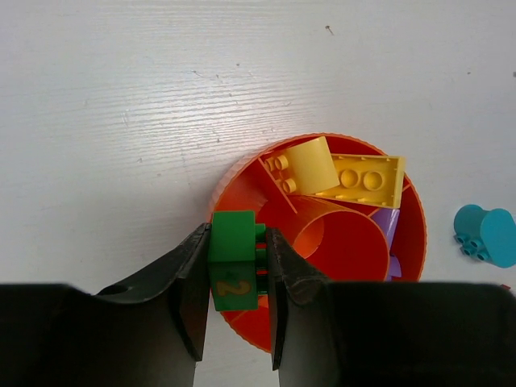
The straight-line distance between the gripper tips and the round orange tub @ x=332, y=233 is 4.8in.
